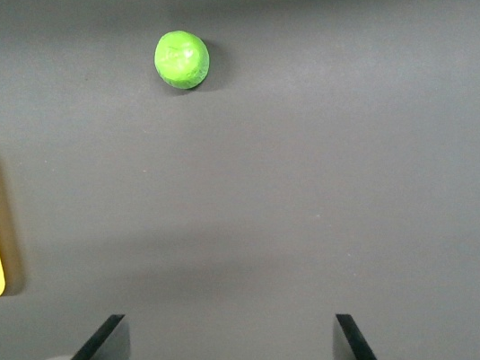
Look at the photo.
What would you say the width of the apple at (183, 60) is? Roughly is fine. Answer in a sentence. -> The real width of the apple at (183, 60) is roughly 8 cm.
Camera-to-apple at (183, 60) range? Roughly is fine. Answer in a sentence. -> The apple at (183, 60) lies at roughly 45 cm from the camera.
